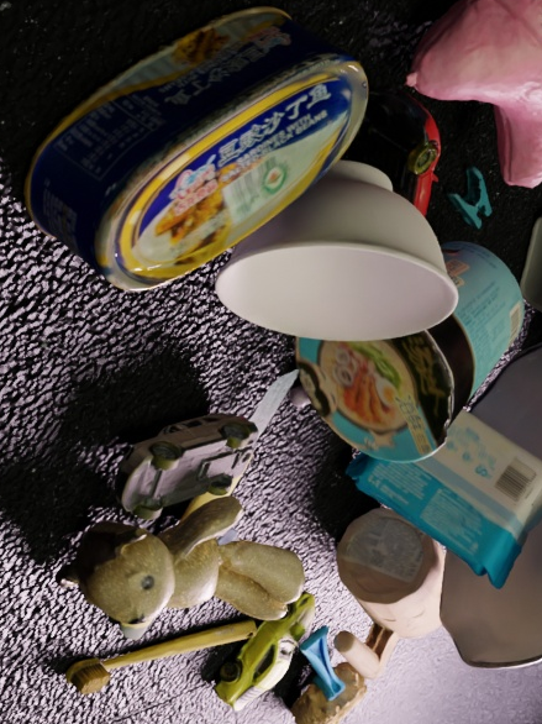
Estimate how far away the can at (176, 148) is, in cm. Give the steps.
Opposite edges: (65, 244), (334, 48)
Actual size across the view ≈ 13.8 cm
Size in the image = √((334 - 65)² + (244 - 48)²) = 333 px
Focal length ≈ 1130 px
Distance = focal length × actual size / size in the image = 1130 × 13.8 / 333 = 46.8 cm
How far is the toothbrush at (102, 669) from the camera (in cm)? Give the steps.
Opposite edges: (66, 678), (256, 629)
Actual size across the view ≈ 13.1 cm
Size in the image = √((256 - 66)² + (678 - 629)²) = 196 px
Distance = focal length × actual size / size in the image = 1130 × 13.1 / 196 = 75.5 cm
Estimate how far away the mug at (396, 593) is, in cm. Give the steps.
Opposite edges: (381, 507), (376, 678)
Actual size across the view ≈ 13.8 cm
Size in the image = √((381 - 376)² + (678 - 507)²) = 171 px
Distance = focal length × actual size / size in the image = 1130 × 13.8 / 171 = 91.2 cm
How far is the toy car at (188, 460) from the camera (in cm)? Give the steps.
Opposite edges: (117, 487), (259, 432)
Actual size across the view ≈ 8.2 cm
Size in the image = √((259 - 117)² + (487 - 432)²) = 152 px
Distance = focal length × actual size / size in the image = 1130 × 8.2 / 152 = 61.0 cm
